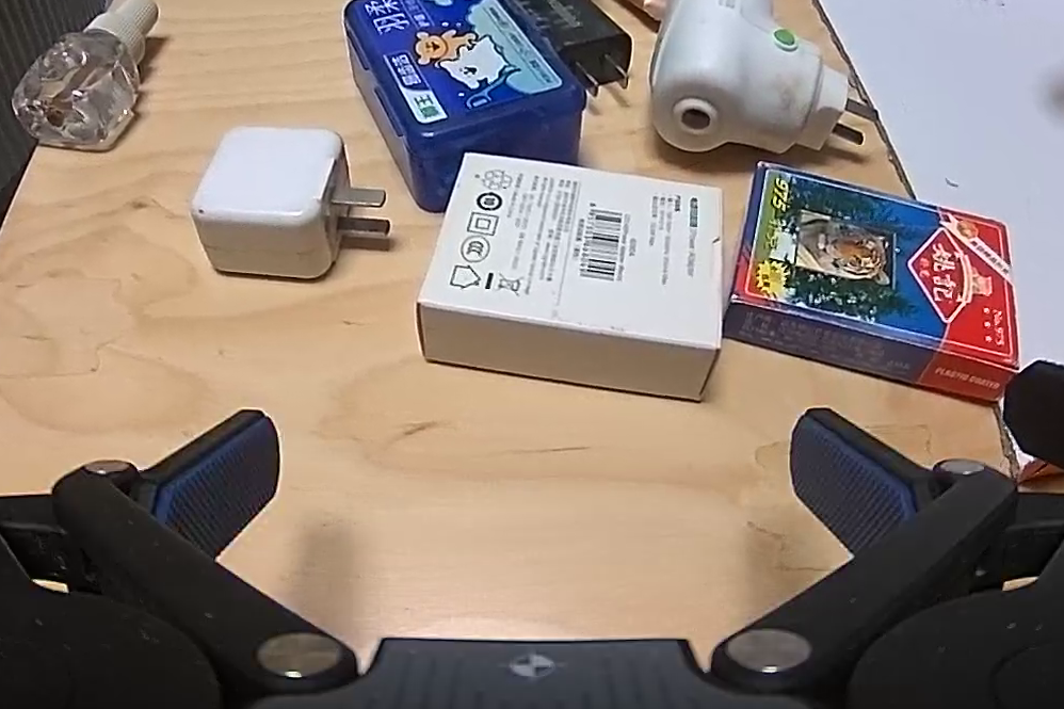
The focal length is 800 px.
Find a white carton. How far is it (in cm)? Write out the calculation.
Position in the image: (579, 276)
Endpoints: (433, 254), (723, 298)
Size in pixels = sqrt((723 - 433)**2 + (298 - 254)**2) = 293 px
Actual size ~ 7.5 cm
Distance from the camera = focal length * actual size / size in pixels = 800 * 7.5 / 293 = 20.5 cm
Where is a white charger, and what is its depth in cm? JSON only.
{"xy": [272, 218], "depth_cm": 22.0}
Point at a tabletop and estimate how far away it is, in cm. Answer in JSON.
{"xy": [136, 361], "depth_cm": 21.4}
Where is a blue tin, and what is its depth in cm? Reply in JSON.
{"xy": [464, 90], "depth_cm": 24.3}
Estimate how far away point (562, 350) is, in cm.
20.1
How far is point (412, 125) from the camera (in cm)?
23.5
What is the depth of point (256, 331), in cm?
22.4
